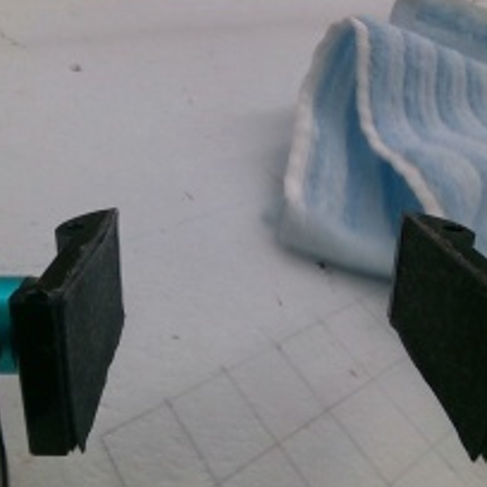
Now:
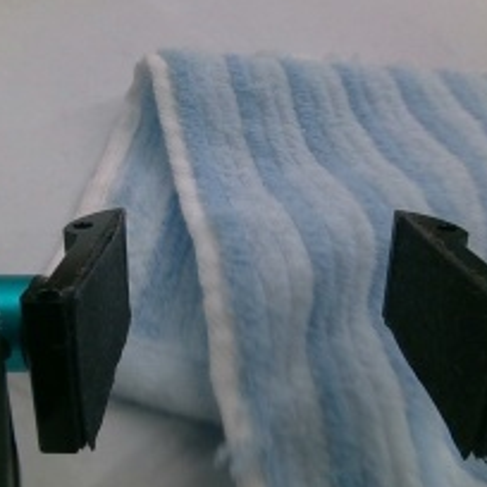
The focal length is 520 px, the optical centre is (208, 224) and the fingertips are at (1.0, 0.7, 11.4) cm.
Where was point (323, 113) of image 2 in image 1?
[451, 94]
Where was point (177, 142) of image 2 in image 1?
[365, 94]
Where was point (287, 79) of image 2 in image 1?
[437, 62]
